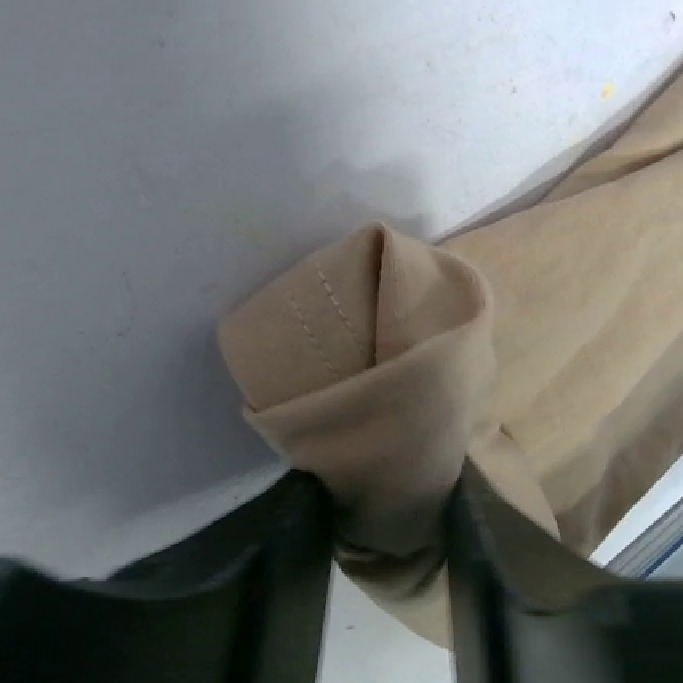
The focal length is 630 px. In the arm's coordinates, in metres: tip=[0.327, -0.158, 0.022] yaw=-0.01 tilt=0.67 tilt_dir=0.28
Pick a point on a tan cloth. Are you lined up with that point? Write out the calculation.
Tan cloth: at (565, 346)
Where the gripper would land if lowered vertically: (390, 457)
Error right in the image ≈ 0.060 m
Error up in the image ≈ 0.006 m
Image right, in the arm's axes = (cos(yaw), sin(yaw)) = (cos(-0.01), sin(-0.01)) = (1.000, -0.010)
Image up, in the arm's axes = (-sin(yaw), cos(yaw)) = (0.010, 1.000)
Move = error right × image right + error up × image up = 0.060 × (1.000, -0.010) + 0.006 × (0.010, 1.000) = (0.060, 0.005) m
Goal = tip + move = (0.327, -0.158) + (0.060, 0.005) = (0.387, -0.153) m
Length of the move = √(0.060² + 0.005²) = 0.060 m
Lined up (within 0.02 m)? 0.060 ≥ 0.02, so no
